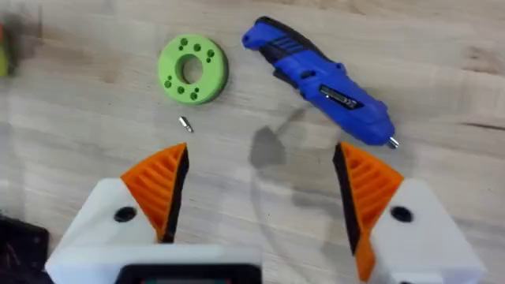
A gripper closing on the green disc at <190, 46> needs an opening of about 9 centimeters.
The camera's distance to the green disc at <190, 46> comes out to 36 centimeters.
